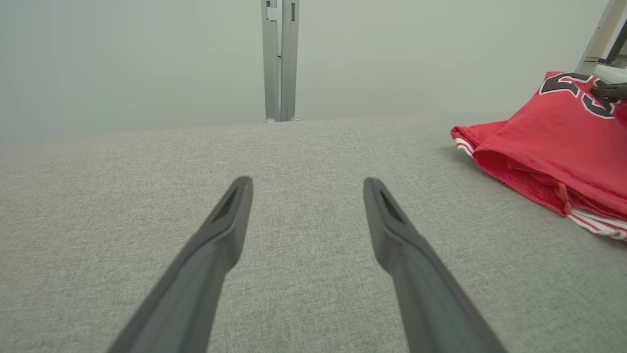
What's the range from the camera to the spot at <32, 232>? 199 mm.
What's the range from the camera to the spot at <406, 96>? 798 mm.
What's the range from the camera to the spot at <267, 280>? 183 mm.
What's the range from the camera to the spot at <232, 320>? 161 mm.
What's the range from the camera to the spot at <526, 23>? 765 mm.
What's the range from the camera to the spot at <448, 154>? 337 mm.
